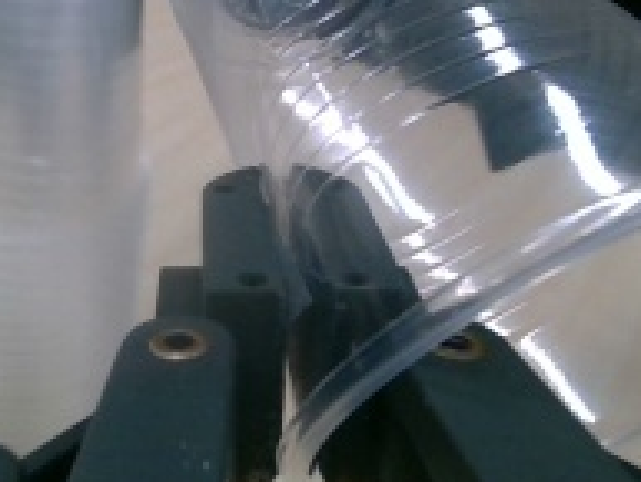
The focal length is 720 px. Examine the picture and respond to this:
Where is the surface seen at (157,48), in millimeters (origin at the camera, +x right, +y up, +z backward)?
(-120, 142, -513)

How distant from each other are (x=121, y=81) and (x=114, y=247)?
0.047 m

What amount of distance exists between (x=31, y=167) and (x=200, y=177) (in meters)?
0.219

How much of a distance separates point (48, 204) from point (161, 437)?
0.127m

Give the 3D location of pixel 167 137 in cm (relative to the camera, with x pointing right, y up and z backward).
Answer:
(-8.9, 6.0, -41.0)

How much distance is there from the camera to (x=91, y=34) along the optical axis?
15.9 centimetres

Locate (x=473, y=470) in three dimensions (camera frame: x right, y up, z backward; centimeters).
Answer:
(1.1, -1.7, -5.9)

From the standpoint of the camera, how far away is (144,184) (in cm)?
20.3

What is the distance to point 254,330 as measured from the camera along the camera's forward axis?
80 millimetres

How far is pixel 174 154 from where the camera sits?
0.396 m

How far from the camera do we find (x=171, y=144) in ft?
1.327

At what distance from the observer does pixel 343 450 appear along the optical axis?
0.267 feet

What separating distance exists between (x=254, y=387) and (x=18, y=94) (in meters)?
0.107

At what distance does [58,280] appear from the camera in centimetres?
18.3

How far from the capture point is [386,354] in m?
0.074

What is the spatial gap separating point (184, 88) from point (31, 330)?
0.306 meters

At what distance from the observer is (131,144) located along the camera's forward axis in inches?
7.43
